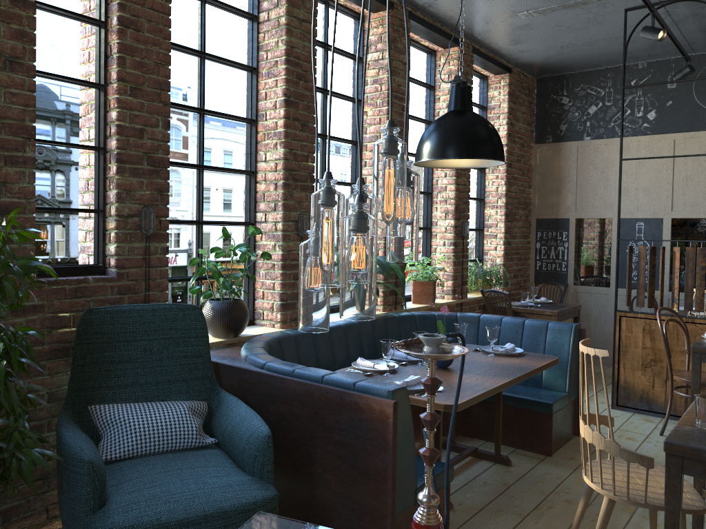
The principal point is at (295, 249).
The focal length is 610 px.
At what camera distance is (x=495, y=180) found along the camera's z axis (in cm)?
673

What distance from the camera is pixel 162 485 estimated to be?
222 centimetres

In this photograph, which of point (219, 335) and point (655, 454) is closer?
point (219, 335)

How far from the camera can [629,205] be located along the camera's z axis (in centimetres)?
658

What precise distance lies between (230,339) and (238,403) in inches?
31.9

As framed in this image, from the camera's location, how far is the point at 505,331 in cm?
455

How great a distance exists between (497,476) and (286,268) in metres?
1.80

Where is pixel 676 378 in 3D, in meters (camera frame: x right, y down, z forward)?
(2.73, 0.93, 4.35)

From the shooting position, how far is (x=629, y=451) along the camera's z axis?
2.30m

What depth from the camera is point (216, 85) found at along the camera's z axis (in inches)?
150

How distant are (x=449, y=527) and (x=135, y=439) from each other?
5.30 ft

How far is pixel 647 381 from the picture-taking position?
4.93 metres

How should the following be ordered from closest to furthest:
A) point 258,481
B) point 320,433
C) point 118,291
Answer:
point 258,481 → point 320,433 → point 118,291

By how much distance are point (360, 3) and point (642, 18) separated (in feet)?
7.63

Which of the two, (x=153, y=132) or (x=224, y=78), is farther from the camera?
(x=224, y=78)

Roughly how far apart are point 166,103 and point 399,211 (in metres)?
2.13

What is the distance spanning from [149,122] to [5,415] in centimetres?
155

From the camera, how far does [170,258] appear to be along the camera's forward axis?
358 centimetres

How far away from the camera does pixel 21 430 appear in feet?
7.23

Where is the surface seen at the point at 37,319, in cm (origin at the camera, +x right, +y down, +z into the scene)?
(-114, 31, 268)

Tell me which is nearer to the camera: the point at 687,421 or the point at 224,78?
the point at 687,421

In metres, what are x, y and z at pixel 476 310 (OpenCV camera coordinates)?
(1.85, 0.63, 6.18)

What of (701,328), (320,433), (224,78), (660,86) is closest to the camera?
(320,433)
